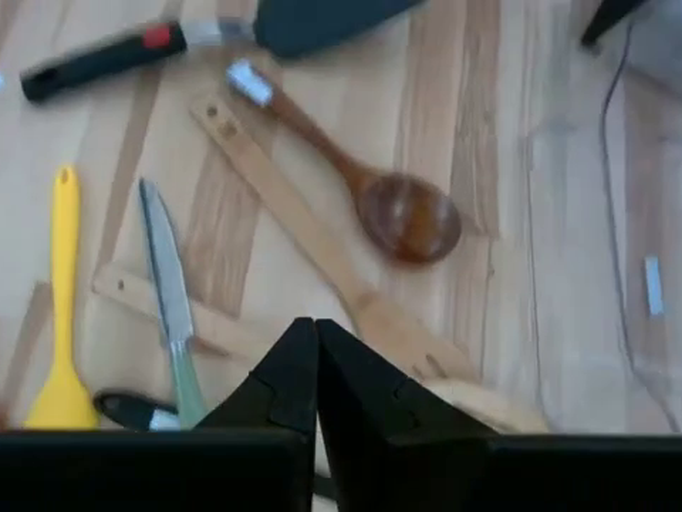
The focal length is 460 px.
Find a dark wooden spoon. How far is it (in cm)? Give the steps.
Pixel: (408, 214)
Opposite edges: (229, 69), (449, 252)
Span in the image = √((449 − 229)² + (252 − 69)²) = 286 px
Actual span ≈ 20.1 cm
Distance from the camera = focal length × actual span ÷ span in the image = 460 × 20.1 ÷ 286 = 32.3 cm
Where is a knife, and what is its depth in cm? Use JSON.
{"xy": [165, 263], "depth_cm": 30.2}
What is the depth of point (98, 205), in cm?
31.5
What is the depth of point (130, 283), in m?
0.297
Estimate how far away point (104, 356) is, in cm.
29.1
